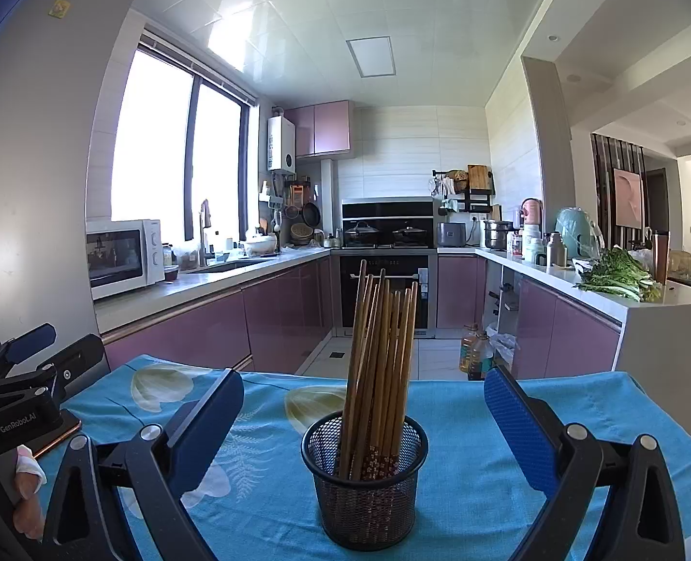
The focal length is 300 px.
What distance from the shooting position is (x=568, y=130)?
4.421ft

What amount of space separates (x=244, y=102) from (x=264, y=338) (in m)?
2.055

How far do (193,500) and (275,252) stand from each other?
224.8 cm

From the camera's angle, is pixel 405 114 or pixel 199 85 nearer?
pixel 199 85

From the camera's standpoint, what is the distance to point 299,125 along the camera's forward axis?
8.914 feet

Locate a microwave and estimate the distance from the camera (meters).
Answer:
(124, 256), 0.807 meters

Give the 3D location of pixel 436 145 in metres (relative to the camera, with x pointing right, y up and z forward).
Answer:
(0.918, 1.391, 2.720)

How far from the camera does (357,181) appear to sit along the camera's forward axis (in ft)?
9.739

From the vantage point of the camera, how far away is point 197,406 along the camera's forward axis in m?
0.079

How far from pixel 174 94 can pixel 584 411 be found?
2327 millimetres

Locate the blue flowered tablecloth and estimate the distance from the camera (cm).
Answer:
(457, 438), 29.2 cm

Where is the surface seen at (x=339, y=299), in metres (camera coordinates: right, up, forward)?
(-0.051, -0.166, 2.623)

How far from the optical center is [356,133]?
2.879 meters

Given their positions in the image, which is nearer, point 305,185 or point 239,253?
point 239,253

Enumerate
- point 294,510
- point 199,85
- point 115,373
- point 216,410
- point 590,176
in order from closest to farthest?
point 216,410 → point 294,510 → point 115,373 → point 199,85 → point 590,176

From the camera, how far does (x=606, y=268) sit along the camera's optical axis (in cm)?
60.4

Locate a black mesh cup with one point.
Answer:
[367,486]

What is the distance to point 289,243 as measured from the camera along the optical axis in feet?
9.661

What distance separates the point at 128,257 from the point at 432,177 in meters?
2.718

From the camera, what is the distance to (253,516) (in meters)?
0.196
